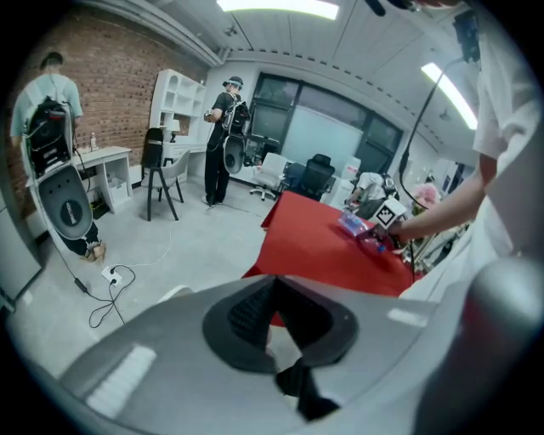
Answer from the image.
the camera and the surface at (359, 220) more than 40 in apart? No.
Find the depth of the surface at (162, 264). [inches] Approximately 32.8 in.
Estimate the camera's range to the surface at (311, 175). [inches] Approximately 84.5 in.
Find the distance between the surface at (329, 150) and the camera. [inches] Approximately 104.0 in.
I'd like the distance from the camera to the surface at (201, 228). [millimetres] Approximately 1358 mm.
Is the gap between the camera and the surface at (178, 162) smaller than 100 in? Yes.
